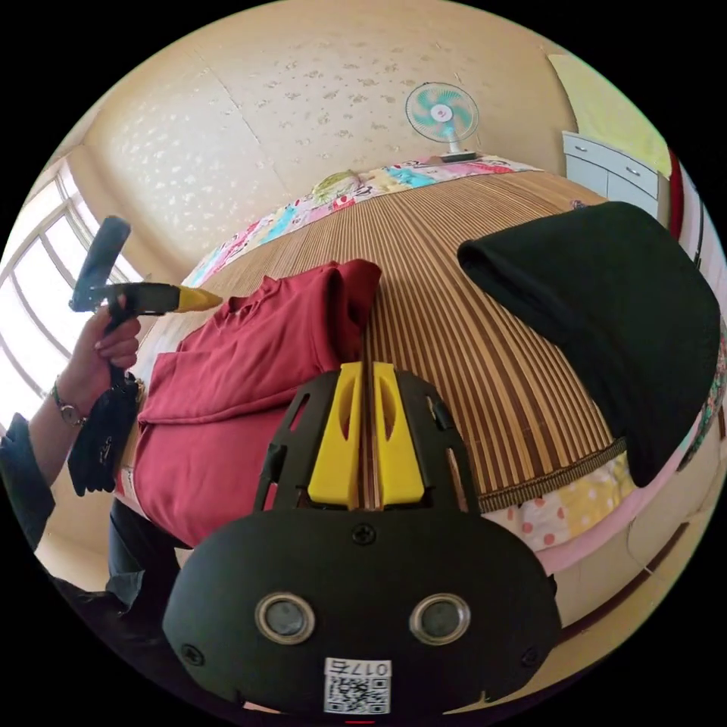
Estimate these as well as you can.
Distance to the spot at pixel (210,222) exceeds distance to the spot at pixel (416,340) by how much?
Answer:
114.1 centimeters
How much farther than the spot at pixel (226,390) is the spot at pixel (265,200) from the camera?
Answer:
108.6 centimeters
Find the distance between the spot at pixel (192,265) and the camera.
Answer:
173.9 centimeters
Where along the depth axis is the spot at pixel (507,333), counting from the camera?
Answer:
22.6 centimeters
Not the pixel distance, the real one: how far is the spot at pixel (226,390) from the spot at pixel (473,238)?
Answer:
54.3 centimeters
